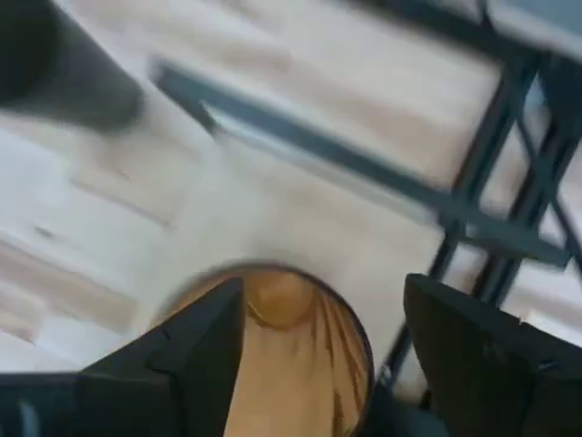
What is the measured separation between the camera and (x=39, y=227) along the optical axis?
0.363 meters

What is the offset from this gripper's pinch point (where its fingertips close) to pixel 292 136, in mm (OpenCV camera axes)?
(-9, -55, 64)

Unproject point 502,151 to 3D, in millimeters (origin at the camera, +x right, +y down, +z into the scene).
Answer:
(183, -58, 339)

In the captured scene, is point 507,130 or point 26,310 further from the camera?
point 26,310

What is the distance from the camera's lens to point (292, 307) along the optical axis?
30.9 cm

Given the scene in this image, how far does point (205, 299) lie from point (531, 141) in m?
0.345

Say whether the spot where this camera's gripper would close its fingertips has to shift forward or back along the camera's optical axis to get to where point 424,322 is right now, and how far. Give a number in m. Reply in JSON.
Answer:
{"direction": "back", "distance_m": 0.017}

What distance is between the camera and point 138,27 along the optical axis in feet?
1.161

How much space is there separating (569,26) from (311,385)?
1.248ft

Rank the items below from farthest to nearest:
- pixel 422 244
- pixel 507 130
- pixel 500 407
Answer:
pixel 507 130, pixel 422 244, pixel 500 407

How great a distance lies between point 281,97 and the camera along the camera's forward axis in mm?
352

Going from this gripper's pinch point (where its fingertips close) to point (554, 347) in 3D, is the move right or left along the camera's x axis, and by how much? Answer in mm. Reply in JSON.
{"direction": "right", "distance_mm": 33}

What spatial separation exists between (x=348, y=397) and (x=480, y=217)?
195 mm

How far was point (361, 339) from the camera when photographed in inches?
11.97

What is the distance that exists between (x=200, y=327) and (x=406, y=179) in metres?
0.124

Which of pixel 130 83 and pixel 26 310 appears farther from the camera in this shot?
pixel 26 310

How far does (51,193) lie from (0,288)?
0.340 feet

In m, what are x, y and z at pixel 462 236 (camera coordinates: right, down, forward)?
(0.135, 0.014, 0.309)

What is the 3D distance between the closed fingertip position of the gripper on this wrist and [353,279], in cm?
20.7

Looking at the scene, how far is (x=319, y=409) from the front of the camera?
30.6cm

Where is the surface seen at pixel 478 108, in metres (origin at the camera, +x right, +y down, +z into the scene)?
(0.165, -0.097, 0.346)

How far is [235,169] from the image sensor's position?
0.310 meters

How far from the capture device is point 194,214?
0.313m

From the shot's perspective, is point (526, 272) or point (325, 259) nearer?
point (325, 259)

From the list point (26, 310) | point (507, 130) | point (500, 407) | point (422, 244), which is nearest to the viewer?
point (500, 407)

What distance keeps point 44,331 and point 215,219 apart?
210mm

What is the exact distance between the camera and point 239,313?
3.70 inches
